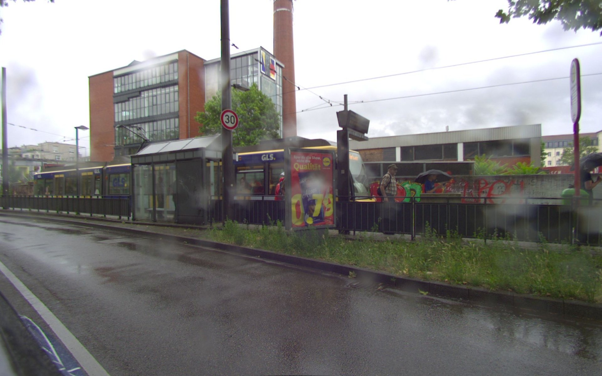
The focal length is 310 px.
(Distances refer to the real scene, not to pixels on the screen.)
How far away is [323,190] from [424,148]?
17.2 m

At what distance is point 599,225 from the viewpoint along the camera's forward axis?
5656 millimetres

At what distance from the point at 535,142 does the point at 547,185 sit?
5.70 meters

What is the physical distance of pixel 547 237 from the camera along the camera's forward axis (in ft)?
16.3

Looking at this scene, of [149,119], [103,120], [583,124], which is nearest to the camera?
[583,124]

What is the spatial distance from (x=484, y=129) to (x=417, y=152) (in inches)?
169

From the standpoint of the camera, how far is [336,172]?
7733mm

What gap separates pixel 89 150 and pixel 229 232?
1870 inches

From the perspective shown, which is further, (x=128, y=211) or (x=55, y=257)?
(x=128, y=211)

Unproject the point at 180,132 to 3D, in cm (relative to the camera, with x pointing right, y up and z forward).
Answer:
(-1415, 653, 3819)

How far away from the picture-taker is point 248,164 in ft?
42.0

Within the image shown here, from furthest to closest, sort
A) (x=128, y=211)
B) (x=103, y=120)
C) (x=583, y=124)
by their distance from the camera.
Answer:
(x=103, y=120) > (x=128, y=211) > (x=583, y=124)

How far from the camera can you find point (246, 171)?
46.6 ft

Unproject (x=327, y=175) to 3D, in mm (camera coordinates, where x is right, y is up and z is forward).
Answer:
(748, 269, 7575)

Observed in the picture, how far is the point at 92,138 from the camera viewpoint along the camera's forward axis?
45848 mm

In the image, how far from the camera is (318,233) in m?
6.89

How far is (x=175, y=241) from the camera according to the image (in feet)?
30.3

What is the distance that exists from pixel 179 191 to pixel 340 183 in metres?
6.11

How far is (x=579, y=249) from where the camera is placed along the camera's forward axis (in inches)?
198

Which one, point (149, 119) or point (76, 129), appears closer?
point (76, 129)

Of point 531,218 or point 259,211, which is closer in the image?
point 531,218

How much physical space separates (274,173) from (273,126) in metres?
24.2

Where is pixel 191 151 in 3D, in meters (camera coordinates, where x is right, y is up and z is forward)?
(-3.60, 1.17, 10.73)
